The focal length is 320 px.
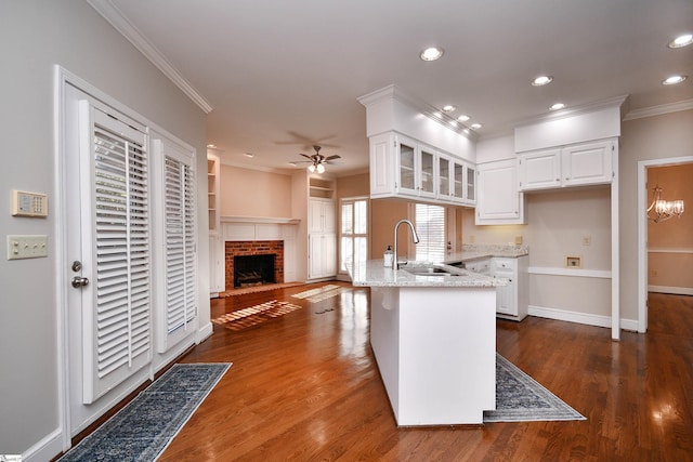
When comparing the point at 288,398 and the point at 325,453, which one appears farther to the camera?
the point at 288,398

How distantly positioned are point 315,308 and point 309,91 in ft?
10.1

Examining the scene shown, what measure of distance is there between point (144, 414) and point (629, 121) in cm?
552

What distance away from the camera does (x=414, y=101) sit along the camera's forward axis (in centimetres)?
338

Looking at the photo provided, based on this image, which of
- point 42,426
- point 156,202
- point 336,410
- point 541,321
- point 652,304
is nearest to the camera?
point 42,426

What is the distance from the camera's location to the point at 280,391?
7.80 ft

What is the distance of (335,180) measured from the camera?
7.73m

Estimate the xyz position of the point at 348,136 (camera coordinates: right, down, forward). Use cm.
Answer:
(2, -141, 475)

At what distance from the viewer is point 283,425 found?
6.41 feet

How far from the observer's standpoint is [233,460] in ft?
5.42

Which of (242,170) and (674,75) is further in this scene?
(242,170)

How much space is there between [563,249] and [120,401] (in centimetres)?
498

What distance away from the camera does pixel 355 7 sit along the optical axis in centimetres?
201

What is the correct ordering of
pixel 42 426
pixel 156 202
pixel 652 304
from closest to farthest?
pixel 42 426
pixel 156 202
pixel 652 304

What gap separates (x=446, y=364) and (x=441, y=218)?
3.80m

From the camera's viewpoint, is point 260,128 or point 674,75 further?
point 260,128

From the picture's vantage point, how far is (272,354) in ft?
10.1

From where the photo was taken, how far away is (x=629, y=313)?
12.3 feet

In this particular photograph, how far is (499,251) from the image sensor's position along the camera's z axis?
4.62 meters

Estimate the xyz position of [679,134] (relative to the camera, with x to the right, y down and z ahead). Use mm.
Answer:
(3652, -1057, 3480)

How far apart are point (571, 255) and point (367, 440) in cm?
378

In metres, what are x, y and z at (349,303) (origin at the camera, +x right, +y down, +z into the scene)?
(0.04, 1.18, 5.18)

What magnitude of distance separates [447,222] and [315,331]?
289cm
